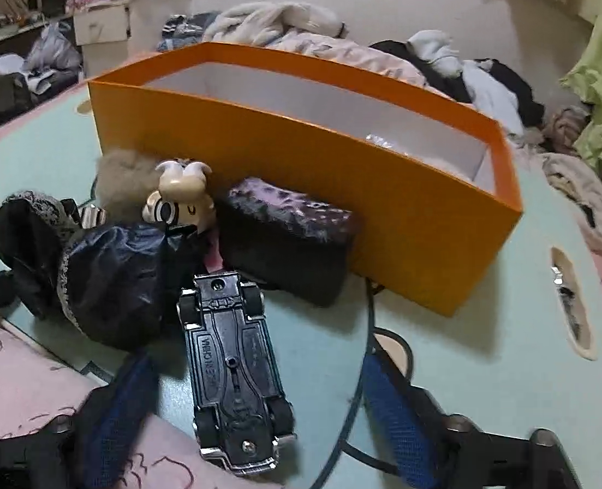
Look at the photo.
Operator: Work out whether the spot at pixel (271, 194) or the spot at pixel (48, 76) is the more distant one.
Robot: the spot at pixel (48, 76)
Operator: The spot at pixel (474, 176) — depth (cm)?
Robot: 22 centimeters
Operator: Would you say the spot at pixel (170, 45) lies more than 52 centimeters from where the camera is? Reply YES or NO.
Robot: YES
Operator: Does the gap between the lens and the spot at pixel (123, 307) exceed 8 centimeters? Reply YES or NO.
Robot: YES
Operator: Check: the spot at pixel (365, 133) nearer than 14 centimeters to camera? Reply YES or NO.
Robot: NO
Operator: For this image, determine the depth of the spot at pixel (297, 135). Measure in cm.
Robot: 13 centimeters
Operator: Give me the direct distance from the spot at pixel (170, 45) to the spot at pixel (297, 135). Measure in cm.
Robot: 149 centimeters
